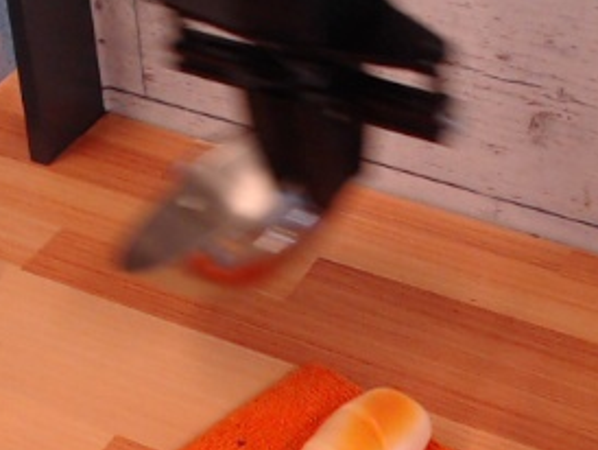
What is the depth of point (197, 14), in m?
0.410
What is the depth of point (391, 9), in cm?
39.6
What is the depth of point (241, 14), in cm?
39.5
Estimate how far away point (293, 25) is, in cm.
38.6
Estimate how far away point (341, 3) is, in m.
0.390
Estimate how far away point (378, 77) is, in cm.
40.5
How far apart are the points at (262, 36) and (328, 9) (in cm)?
2.3
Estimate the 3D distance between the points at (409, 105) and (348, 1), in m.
0.036
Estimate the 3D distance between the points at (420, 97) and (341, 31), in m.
0.030
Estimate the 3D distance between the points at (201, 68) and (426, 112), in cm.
8.4
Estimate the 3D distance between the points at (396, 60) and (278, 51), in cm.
3.7
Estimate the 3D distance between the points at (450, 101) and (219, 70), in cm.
8.1
